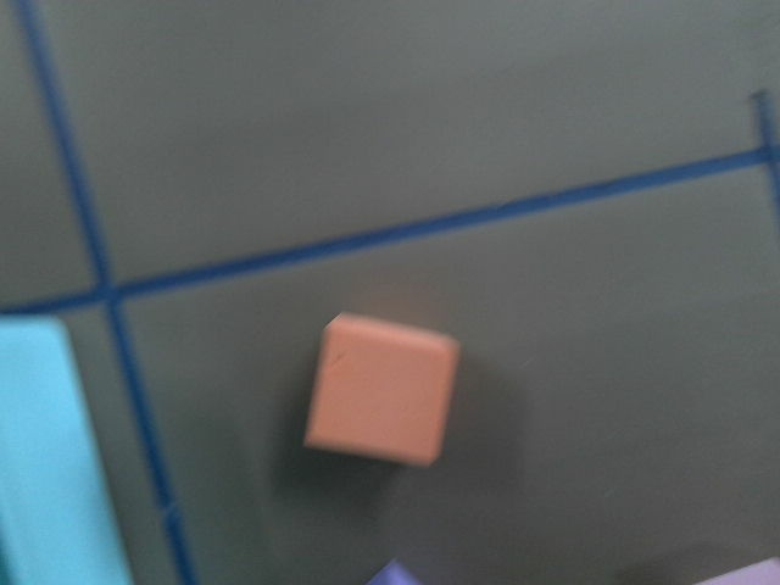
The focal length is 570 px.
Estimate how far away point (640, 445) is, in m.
0.341
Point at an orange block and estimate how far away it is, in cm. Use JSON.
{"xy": [385, 374], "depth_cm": 27.6}
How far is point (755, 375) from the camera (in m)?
0.341
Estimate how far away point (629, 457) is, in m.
0.341
